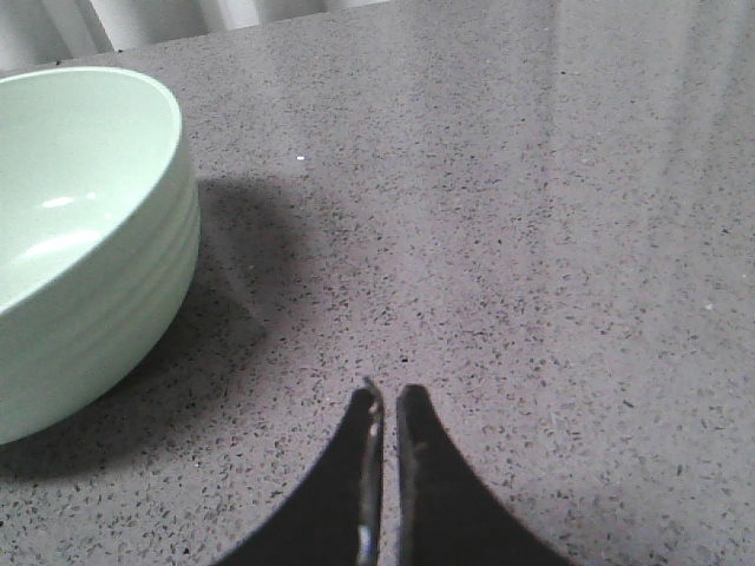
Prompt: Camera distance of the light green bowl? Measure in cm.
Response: 32.1

